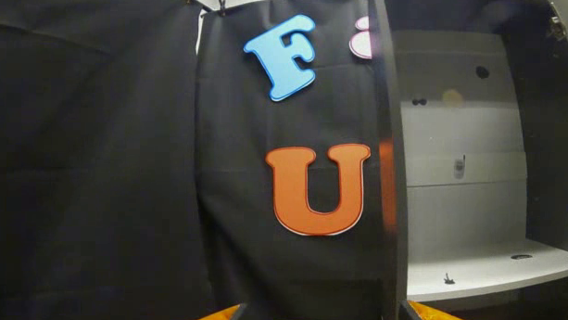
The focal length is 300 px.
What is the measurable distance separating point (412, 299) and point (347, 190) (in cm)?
48.1

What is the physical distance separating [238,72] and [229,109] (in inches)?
6.13

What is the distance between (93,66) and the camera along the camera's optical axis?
2.110 ft

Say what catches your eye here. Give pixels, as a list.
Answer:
- grey cabinet (388, 147)

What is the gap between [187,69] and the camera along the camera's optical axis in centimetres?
92.1

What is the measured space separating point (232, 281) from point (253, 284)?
7.5cm

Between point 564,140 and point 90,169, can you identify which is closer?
point 564,140

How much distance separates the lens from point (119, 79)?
71.8 centimetres

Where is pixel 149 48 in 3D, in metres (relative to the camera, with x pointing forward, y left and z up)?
(0.799, 0.429, 0.392)

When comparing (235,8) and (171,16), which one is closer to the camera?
(171,16)

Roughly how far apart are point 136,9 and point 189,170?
2.021ft

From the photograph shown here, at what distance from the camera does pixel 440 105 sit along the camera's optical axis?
57.2 cm

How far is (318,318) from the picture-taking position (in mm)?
758

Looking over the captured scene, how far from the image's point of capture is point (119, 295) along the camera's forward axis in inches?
25.06

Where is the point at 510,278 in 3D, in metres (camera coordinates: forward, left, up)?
(0.288, -0.306, -0.185)

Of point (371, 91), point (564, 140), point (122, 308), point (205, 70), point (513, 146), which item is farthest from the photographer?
point (205, 70)

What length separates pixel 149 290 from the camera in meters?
0.705

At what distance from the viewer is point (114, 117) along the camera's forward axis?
0.706 metres
